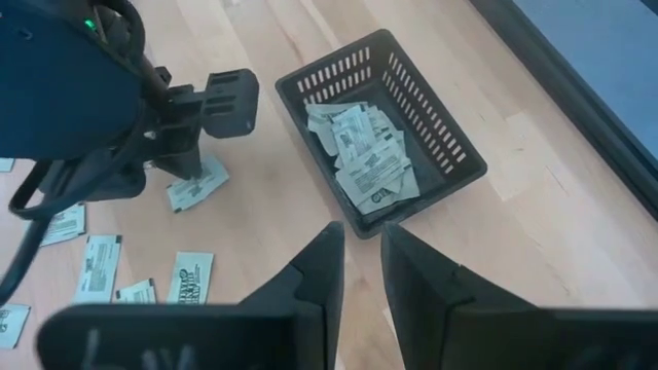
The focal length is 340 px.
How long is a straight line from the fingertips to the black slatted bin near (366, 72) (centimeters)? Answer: Approximately 25.3 centimeters.
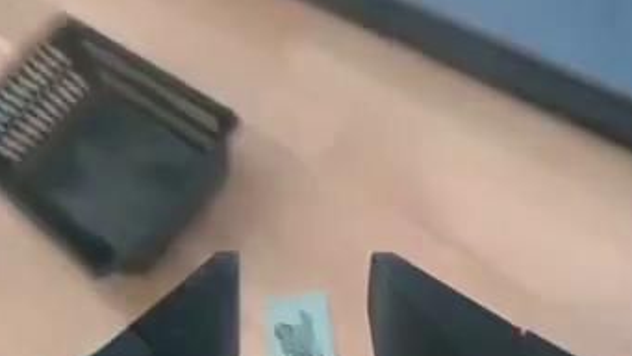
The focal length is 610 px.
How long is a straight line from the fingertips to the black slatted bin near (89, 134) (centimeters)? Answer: Approximately 32.1 centimeters.
